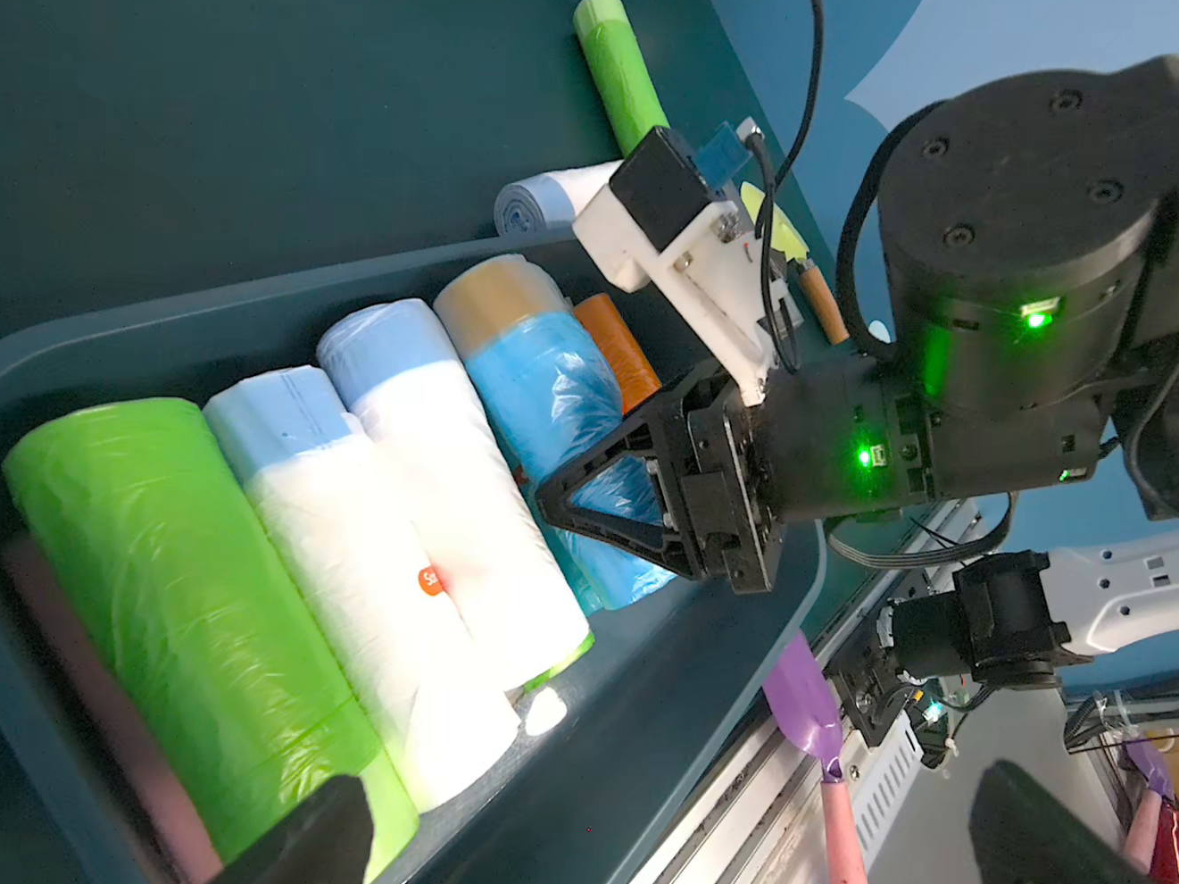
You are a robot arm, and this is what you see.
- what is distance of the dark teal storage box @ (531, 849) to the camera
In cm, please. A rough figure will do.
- That's 25 centimeters.
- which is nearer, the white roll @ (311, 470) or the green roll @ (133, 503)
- The green roll is nearer the lens.
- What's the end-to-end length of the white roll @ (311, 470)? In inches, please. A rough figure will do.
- I'd say 6 inches.
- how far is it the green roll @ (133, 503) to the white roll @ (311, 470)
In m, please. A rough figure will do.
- Straight line: 0.04 meters.
